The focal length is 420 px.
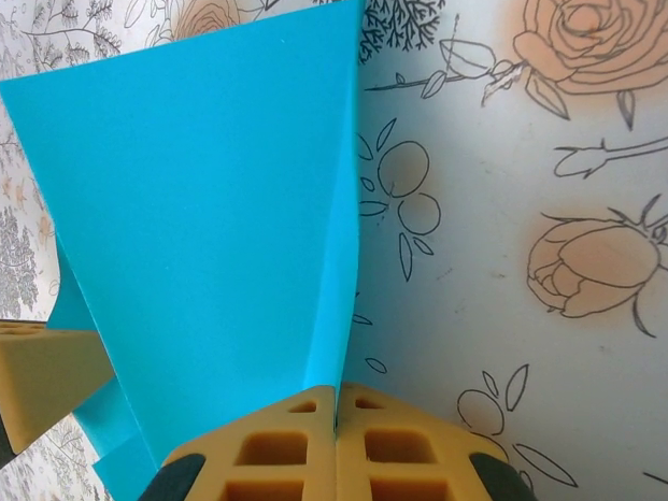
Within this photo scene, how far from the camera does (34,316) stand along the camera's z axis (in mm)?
282

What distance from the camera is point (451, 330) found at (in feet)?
0.283

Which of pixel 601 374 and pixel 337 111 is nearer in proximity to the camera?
pixel 601 374

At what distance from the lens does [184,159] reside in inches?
3.71

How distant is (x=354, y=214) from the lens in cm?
9.3

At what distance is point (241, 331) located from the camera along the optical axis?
0.104 m

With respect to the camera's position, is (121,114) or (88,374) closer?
(121,114)

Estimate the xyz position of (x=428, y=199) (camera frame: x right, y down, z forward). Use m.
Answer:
(0.019, -0.010, 0.086)

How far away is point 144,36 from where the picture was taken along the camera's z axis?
0.150m

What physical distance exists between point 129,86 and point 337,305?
6.5 cm

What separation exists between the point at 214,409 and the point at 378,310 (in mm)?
52

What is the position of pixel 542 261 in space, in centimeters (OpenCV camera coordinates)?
(3.6, 0.2, 7.4)

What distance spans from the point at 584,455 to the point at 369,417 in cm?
3.8

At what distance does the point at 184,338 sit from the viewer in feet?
0.345

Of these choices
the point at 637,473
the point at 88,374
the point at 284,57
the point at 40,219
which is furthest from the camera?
the point at 40,219

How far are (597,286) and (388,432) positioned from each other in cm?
4.2

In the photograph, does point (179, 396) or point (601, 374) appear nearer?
point (601, 374)

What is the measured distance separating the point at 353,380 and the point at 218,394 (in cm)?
3.5

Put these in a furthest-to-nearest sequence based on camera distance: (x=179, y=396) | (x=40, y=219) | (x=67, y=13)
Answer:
(x=40, y=219) > (x=67, y=13) > (x=179, y=396)

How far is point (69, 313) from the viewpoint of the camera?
0.507 ft

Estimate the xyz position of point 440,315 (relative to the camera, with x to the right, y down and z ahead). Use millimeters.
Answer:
(22, 13, 87)

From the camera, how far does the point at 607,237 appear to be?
0.067 meters
